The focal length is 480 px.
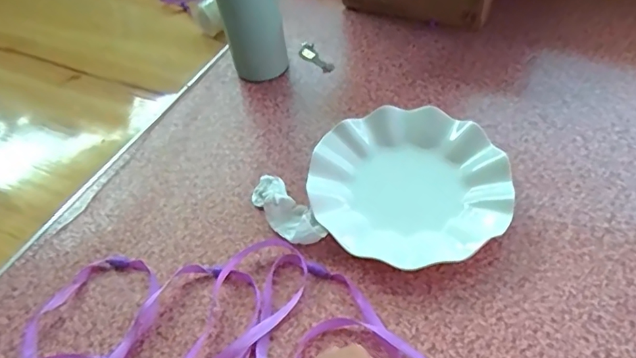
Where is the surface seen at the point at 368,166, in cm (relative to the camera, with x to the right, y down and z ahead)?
(5.0, -1.2, 47.6)

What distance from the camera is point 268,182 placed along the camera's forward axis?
47.0 centimetres

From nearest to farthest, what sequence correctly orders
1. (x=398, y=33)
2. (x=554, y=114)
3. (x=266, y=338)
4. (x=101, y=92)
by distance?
1. (x=266, y=338)
2. (x=554, y=114)
3. (x=398, y=33)
4. (x=101, y=92)

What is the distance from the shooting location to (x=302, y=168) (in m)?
0.492

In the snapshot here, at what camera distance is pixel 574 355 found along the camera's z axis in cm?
35.1

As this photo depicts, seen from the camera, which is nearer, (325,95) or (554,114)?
(554,114)

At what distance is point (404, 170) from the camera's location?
1.545ft

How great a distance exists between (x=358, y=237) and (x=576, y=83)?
0.324 meters

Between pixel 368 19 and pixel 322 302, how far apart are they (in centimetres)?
41.7

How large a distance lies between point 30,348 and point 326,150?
0.979 ft

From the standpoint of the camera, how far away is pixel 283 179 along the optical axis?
0.487 meters

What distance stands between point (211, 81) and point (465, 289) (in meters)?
0.378

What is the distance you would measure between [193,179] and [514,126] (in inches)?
13.36

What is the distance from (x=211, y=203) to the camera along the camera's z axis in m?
0.476

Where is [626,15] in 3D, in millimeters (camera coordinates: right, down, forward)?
(396, -209, 594)

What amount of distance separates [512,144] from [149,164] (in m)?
0.380

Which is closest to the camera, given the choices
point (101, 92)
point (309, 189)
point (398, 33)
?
point (309, 189)

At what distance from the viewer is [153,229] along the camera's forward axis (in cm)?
46.2

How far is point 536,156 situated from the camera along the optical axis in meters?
0.472

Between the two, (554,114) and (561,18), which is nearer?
(554,114)

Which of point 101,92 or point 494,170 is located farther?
point 101,92

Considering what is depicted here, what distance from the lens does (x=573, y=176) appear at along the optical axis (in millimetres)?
453

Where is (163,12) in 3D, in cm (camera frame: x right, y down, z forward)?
(-23.8, -25.8, 75.6)
